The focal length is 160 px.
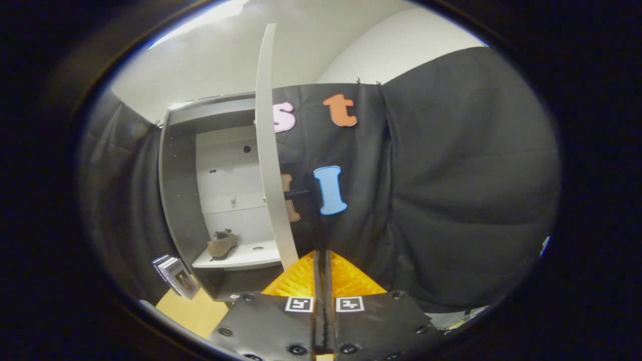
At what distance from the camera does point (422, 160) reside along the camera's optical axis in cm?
76.4

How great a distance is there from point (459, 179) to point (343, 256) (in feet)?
2.70

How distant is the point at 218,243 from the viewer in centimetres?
43.5

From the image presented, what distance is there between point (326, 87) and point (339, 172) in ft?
2.13

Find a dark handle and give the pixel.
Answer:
[301,193]

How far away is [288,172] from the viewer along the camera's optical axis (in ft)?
2.87

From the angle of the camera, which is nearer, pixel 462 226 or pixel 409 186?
pixel 462 226

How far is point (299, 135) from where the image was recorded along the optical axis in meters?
0.89

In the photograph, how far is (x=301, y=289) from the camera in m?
0.09

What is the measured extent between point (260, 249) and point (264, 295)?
556 mm

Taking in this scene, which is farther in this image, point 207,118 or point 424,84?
point 424,84

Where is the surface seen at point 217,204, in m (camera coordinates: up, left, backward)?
(-0.093, 0.488, -0.635)

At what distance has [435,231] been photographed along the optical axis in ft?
2.31

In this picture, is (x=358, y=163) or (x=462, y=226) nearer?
(x=462, y=226)

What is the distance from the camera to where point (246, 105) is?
432mm

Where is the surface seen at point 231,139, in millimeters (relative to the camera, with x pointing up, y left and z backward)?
(265, 447, -671)

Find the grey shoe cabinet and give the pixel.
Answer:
(175, 200)

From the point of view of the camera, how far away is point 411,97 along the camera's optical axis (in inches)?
28.84

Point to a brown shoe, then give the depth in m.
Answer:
[222, 243], 0.461 m

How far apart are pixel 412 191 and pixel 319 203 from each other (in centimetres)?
53.4
